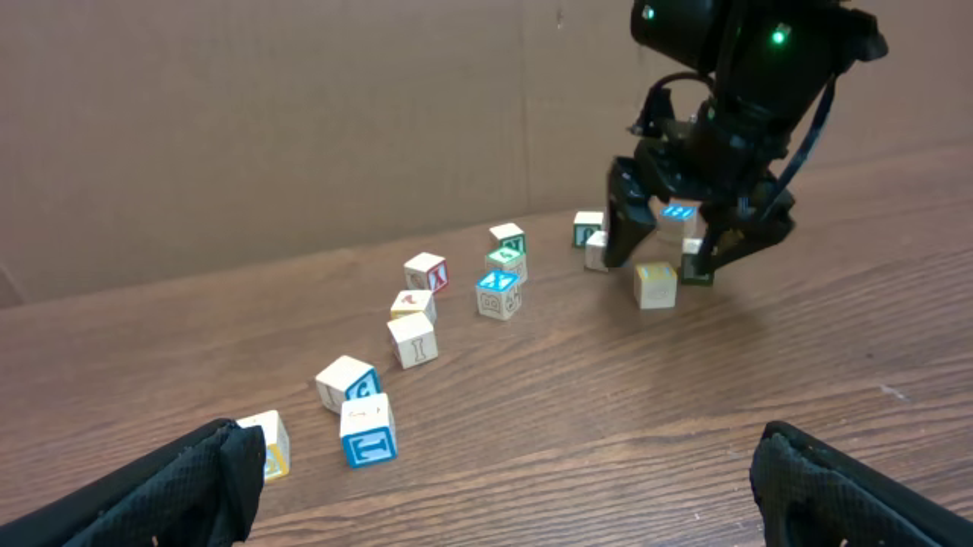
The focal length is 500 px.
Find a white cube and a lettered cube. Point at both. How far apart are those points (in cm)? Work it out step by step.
White cube: pixel (414, 335), depth ≈ 38.4 cm
Lettered cube: pixel (370, 448), depth ≈ 30.6 cm
Gap across the image ≈ 6.3 cm
Depth gap = 38.4 − 30.6 = 7.8 cm
Straight-line distance = √(gap across the image² + depth gap²) = √(6.3² + 7.8²) = 10.0 cm
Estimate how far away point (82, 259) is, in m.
0.59
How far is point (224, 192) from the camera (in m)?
0.58
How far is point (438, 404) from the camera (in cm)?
35.5
